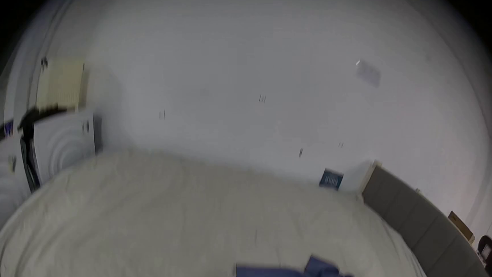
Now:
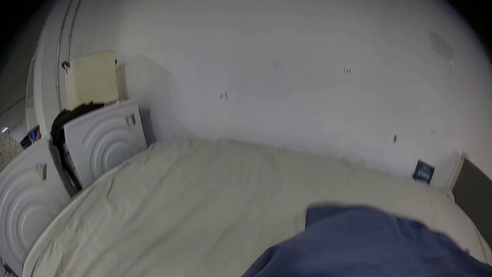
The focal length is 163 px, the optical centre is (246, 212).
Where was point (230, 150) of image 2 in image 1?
[160, 160]
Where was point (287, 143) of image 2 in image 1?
[209, 156]
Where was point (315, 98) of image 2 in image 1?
[234, 119]
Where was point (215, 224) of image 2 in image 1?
[138, 208]
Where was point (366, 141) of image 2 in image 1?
[276, 154]
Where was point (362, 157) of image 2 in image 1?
[272, 167]
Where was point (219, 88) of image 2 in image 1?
[160, 107]
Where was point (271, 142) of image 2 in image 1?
[196, 155]
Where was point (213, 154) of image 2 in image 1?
[146, 163]
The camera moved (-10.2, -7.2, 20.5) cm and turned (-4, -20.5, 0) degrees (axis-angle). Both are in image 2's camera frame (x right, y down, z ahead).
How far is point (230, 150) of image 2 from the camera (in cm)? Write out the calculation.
Match in image 1: (160, 160)
Lens distortion: too large to triangulate
Depth by eye ≈ 68.9 cm
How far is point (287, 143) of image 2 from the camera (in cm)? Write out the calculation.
Match in image 1: (209, 156)
Lens distortion: too large to triangulate
Depth by eye ≈ 82.8 cm
